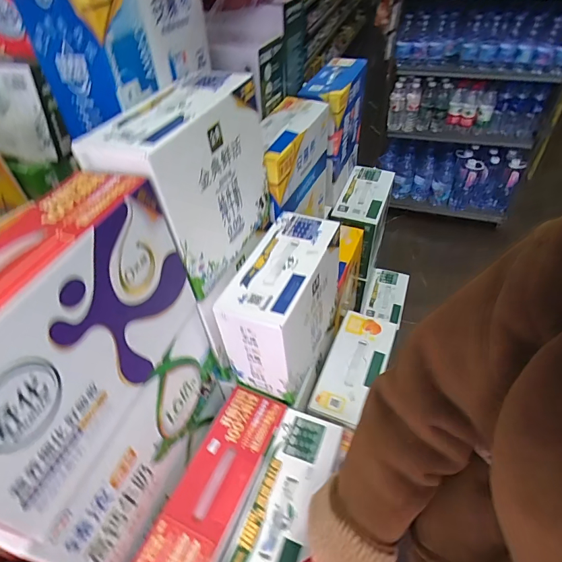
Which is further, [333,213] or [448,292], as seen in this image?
[448,292]

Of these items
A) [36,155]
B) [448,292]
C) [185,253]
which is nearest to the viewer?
[185,253]

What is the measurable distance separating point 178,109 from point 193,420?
0.484m

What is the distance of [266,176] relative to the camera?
69.2 centimetres

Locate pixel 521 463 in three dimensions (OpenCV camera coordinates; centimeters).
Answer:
(15.3, 11.7, 24.7)

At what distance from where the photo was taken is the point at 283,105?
0.812 m

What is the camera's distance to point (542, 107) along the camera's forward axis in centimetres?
152.4

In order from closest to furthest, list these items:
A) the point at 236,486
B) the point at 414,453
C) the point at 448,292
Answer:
the point at 414,453, the point at 236,486, the point at 448,292

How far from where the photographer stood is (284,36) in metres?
0.769

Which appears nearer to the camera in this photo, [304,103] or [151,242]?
[151,242]

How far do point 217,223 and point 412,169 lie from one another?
157.3cm

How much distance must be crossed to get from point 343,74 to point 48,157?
750 mm

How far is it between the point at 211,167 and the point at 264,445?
45.5 centimetres

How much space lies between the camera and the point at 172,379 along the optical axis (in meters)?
0.574

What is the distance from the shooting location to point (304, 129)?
0.751m

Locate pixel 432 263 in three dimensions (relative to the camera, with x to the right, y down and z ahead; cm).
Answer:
(76.1, -8.9, 194.0)

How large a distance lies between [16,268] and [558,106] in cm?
183.9

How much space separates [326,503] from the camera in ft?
1.404

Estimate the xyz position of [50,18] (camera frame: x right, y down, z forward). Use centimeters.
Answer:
(-28.5, -32.4, 47.8)

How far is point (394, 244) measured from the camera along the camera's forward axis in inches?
76.83

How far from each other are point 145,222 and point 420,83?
1.574 metres

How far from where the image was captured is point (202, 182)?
530mm

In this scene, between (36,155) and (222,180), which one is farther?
(36,155)
